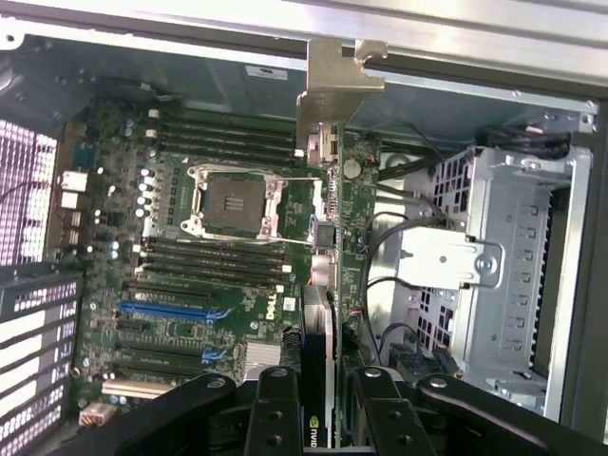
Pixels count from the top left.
- Which object has the greater depth, the spot at (184,76) or the spot at (455,35)? Format: JSON
- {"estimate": "spot at (455,35)"}
- Taking depth into account, what's the distance between the spot at (298,182) and the spot at (455,35)? (in metres) Format: JSON
- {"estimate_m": 0.239}
- I need to know which of the spot at (248,65) and the spot at (298,182) is farther from the camera. Format: JSON
- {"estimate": "spot at (298,182)"}
- Out of the spot at (81,345) and the spot at (520,139), which is closer in? Format: JSON
- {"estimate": "spot at (520,139)"}
- How far is it from the spot at (184,76) over to the spot at (248,65)? (in metres) Format: JSON
- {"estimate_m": 0.069}
- how far is it the spot at (81,345) to the spot at (128,143)
(in metres) Format: JSON
- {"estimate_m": 0.212}
